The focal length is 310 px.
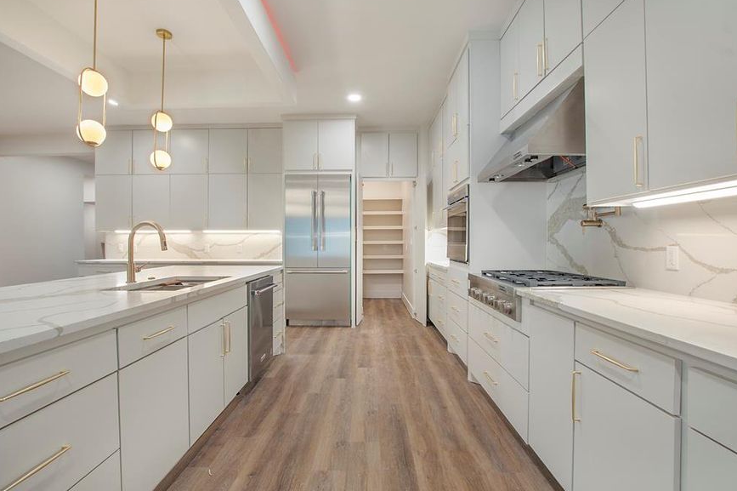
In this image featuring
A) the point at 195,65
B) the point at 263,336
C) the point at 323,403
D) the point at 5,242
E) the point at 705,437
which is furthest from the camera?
the point at 5,242

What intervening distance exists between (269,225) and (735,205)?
4249 millimetres

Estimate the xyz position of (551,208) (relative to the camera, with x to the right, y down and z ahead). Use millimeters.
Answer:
(1406, -289, 2380)

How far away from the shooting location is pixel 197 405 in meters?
1.69

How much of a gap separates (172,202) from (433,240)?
3.76 metres

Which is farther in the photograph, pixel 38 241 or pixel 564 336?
pixel 38 241

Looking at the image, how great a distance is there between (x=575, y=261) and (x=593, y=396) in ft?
4.16

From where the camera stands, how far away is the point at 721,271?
1.28 metres

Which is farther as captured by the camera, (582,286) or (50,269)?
(50,269)

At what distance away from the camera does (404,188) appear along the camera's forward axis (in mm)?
6223

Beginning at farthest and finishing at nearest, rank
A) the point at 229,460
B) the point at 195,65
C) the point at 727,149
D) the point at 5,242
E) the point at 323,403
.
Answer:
the point at 5,242 → the point at 195,65 → the point at 323,403 → the point at 229,460 → the point at 727,149

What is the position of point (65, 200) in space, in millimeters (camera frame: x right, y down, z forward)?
(-5643, -841, 5698)

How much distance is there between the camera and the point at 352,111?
13.2 ft

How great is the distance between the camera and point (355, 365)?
2.95m

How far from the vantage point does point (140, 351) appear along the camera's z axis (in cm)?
126

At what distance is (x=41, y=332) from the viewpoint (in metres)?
0.84

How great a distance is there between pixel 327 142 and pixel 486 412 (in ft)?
11.5

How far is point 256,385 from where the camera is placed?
2.55 m

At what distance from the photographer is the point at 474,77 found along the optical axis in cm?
254

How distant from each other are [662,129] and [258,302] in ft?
8.66

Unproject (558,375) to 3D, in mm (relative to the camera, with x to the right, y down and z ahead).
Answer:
(838, 575, 1376)

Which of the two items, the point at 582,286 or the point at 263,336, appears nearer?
the point at 582,286

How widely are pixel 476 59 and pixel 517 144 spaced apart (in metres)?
1.08
